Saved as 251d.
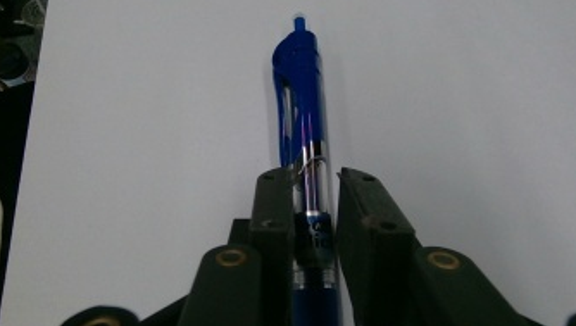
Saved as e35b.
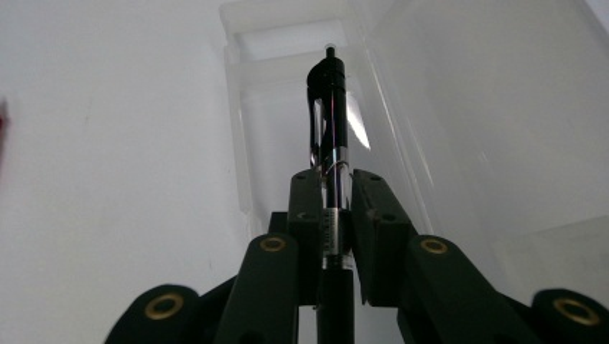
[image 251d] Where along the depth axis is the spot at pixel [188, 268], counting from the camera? In camera coordinates, the spot at pixel [188, 268] has a depth of 110 mm.
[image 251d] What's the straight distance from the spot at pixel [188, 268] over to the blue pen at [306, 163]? The distance from the spot at pixel [188, 268] to the blue pen at [306, 163] is 49 mm.
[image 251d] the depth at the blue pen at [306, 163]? The z-distance from the camera to the blue pen at [306, 163] is 93 mm.
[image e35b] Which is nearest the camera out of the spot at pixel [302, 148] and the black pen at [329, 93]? Of the two, the spot at pixel [302, 148] and the black pen at [329, 93], the one nearest the camera is the black pen at [329, 93].
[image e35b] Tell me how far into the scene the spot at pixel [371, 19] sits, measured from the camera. The picture puts the spot at pixel [371, 19] at a depth of 189 mm.
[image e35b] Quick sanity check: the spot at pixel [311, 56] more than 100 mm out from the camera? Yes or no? Yes.
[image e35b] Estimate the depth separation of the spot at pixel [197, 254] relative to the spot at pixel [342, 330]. The spot at pixel [197, 254] sits deeper in the scene than the spot at pixel [342, 330], by 62 mm.
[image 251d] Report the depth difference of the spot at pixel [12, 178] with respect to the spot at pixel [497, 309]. Relative to the camera, the spot at pixel [12, 178] is deeper than the spot at pixel [497, 309] by 161 mm.
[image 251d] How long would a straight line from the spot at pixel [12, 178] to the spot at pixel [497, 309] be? The actual distance between the spot at pixel [12, 178] and the spot at pixel [497, 309] is close to 252 mm.
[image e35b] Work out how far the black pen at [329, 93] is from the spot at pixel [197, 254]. The distance of the black pen at [329, 93] from the spot at pixel [197, 254] is about 93 mm.
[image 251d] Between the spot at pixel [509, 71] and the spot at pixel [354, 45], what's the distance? The distance from the spot at pixel [509, 71] to the spot at pixel [354, 45] is 55 mm.
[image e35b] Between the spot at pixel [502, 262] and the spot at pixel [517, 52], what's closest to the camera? Checking the spot at pixel [502, 262] against the spot at pixel [517, 52], the one with less depth is the spot at pixel [502, 262].
